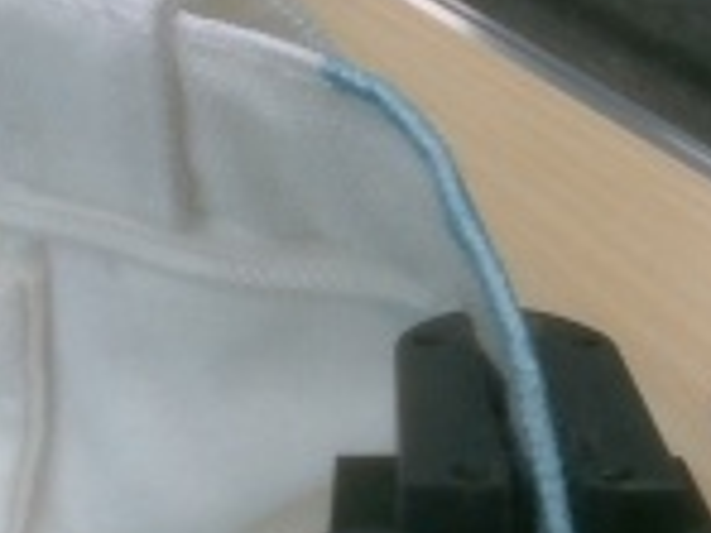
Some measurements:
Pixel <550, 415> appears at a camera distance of 9cm.
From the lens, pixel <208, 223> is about 15cm away.
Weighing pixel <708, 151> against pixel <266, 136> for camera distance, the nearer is pixel <266, 136>.
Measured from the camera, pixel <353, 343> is 15cm away.
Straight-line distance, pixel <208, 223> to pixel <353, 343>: 3cm.
